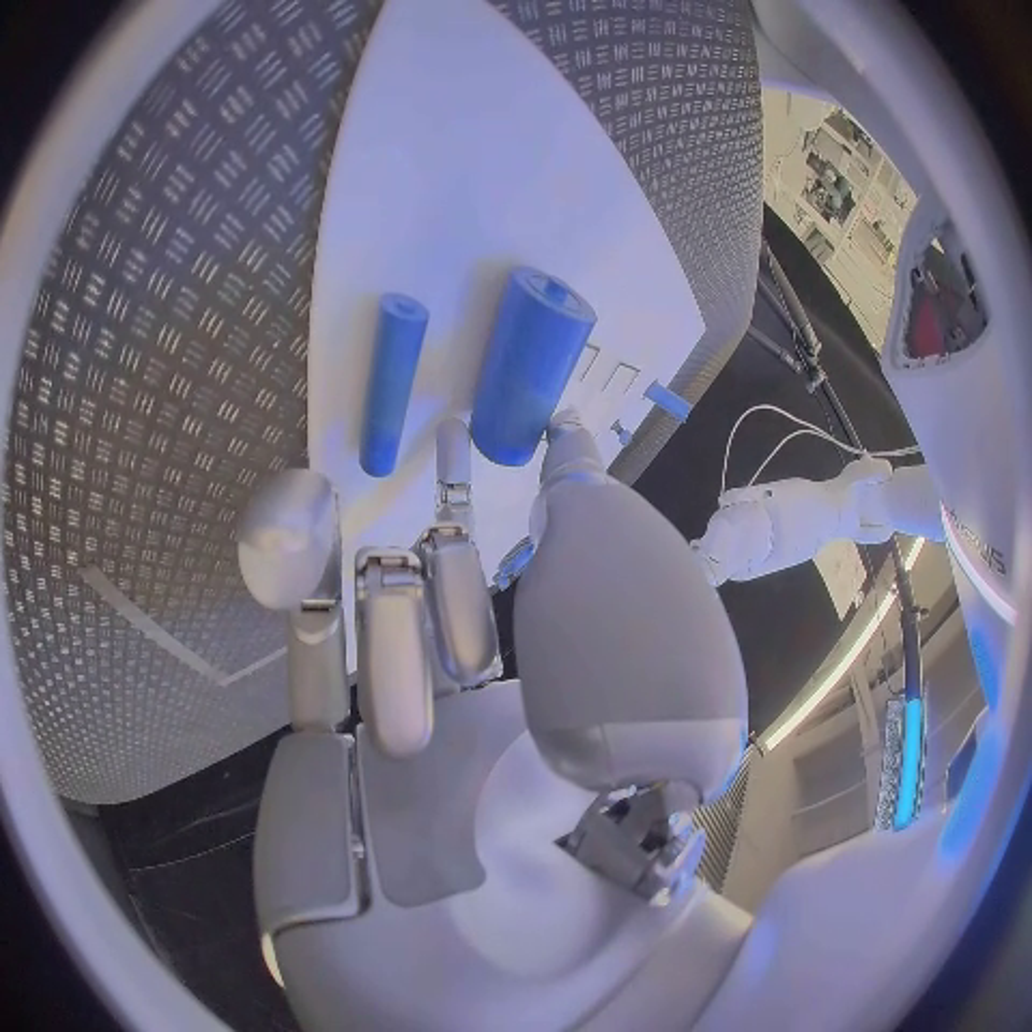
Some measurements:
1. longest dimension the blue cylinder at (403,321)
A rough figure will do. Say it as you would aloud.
Five centimetres.
